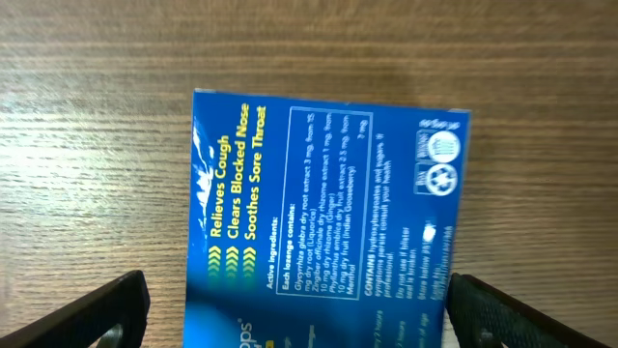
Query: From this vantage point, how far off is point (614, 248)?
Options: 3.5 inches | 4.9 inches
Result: 4.9 inches
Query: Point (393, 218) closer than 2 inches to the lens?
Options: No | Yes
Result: No
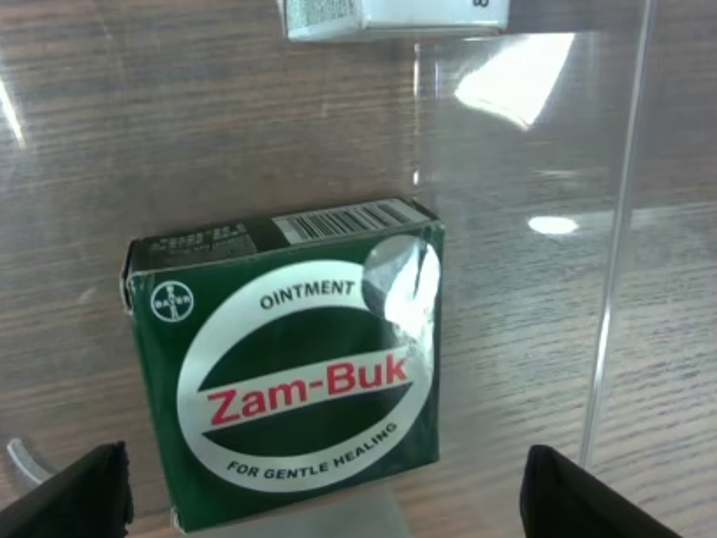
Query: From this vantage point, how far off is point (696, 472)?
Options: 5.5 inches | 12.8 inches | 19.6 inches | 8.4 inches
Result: 8.4 inches
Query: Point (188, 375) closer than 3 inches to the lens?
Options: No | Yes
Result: No
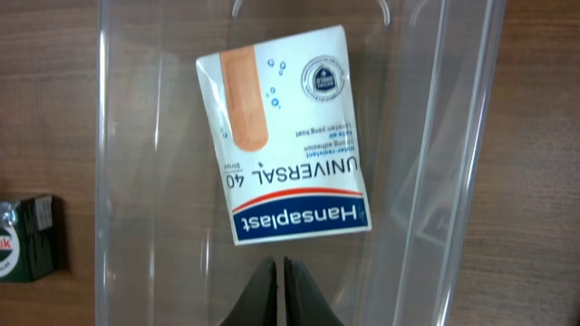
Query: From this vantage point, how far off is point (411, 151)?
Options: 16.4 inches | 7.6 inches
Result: 7.6 inches
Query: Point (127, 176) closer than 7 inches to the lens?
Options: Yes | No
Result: No
